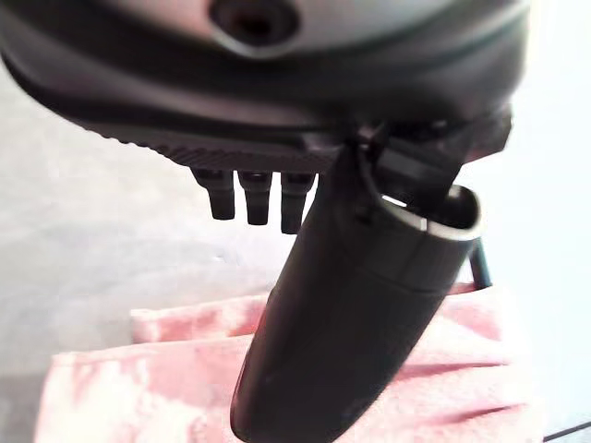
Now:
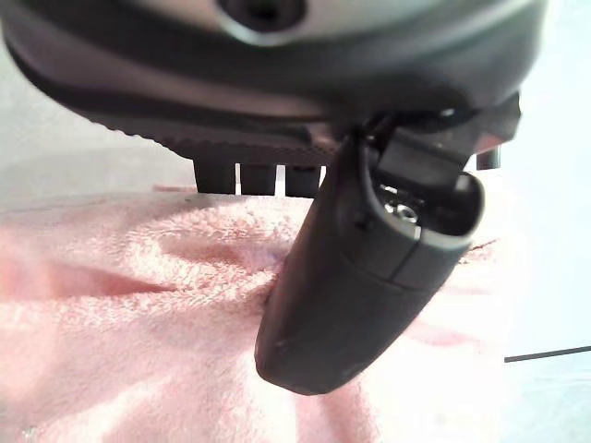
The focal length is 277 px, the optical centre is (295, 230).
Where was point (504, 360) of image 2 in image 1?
out of view
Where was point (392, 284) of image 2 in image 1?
moved
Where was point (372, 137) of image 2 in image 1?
on the gripper
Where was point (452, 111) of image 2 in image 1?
on the gripper
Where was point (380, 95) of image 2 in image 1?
on the gripper
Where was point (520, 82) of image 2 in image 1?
on the gripper
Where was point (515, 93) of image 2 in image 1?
on the gripper
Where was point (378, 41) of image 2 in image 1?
on the gripper
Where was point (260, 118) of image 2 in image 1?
on the gripper
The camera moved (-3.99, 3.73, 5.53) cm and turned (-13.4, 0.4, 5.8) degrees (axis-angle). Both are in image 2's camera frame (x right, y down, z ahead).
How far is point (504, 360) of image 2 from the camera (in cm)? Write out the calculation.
In image 1: out of view, so can't triangulate
Depth ≈ 10.0 cm
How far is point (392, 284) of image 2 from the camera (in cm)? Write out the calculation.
In image 1: it moved, so can't triangulate
Depth ≈ 9.6 cm
